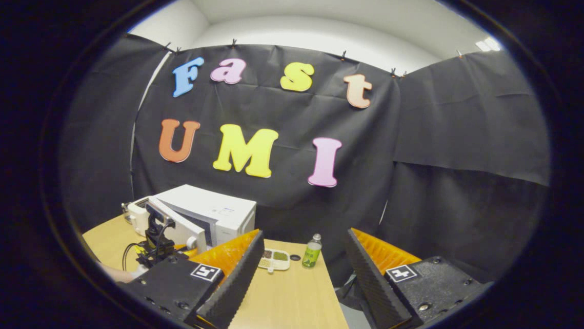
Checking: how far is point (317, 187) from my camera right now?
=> I'd estimate 92.2 cm.
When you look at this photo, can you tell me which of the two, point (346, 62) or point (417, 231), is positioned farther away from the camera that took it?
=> The farther one is point (346, 62).
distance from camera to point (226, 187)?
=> Maybe 92.0 cm.
